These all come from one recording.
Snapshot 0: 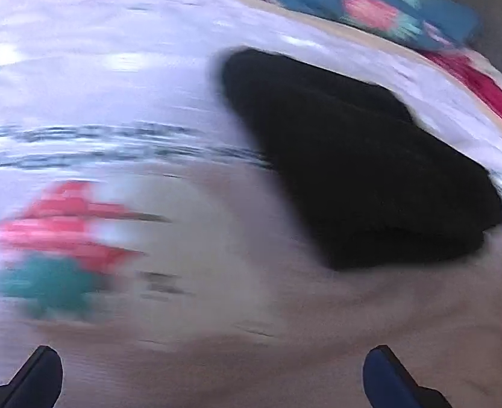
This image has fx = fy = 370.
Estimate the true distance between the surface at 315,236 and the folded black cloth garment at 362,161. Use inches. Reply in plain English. 2.5 inches or so.
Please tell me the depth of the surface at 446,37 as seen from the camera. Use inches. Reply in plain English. Maybe 46.3 inches.
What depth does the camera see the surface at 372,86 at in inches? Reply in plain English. The depth is 15.1 inches.
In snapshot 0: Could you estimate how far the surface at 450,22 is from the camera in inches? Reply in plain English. The camera is 47.0 inches from the surface at 450,22.
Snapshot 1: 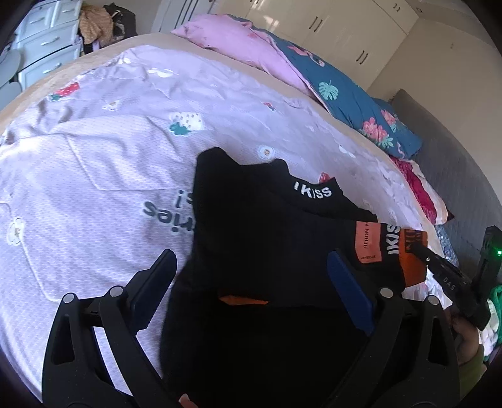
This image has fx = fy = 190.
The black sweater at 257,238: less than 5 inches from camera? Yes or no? no
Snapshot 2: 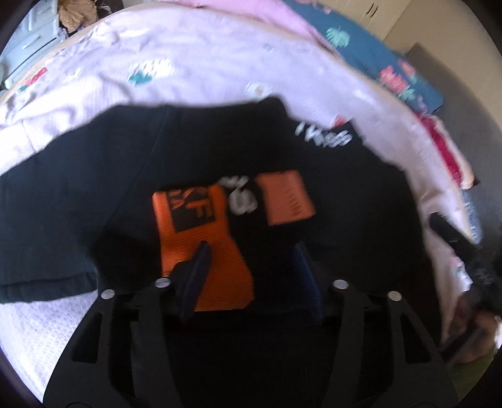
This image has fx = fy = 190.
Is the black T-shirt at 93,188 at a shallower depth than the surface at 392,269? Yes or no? yes
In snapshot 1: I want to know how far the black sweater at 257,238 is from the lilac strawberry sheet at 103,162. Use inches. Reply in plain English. Somewhere around 8.2 inches.
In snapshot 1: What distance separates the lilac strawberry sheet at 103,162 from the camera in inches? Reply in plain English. Depth: 7.2 inches.
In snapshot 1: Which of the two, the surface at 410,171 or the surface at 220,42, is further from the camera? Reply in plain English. The farther one is the surface at 410,171.
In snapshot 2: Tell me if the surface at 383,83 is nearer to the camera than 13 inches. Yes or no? no
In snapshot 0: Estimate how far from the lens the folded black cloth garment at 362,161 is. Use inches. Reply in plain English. 9.7 inches or so.
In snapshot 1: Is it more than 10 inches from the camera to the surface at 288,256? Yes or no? no
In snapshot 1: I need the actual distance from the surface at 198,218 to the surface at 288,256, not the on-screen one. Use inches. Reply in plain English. Straight line: 4.3 inches.
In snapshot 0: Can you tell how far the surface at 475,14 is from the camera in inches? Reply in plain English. Roughly 51.9 inches.
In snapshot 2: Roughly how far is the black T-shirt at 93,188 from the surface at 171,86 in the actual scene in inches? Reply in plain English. roughly 6.0 inches
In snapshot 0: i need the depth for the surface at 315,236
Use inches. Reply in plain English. That's 8.9 inches.
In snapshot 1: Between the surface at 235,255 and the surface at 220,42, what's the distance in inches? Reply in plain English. Estimated: 42.8 inches.
